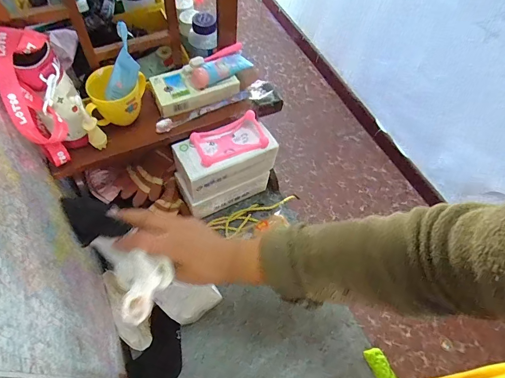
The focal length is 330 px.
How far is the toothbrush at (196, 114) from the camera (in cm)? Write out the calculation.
Opposite edges: (155, 129), (250, 95)
Actual size across the line of sight ≈ 18.3 cm
Apparent size = √((250 − 155)² + (129 − 95)²) = 101 px
Distance from the camera = focal length × actual size ÷ apparent size = 330 × 18.3 ÷ 101 = 59.8 cm
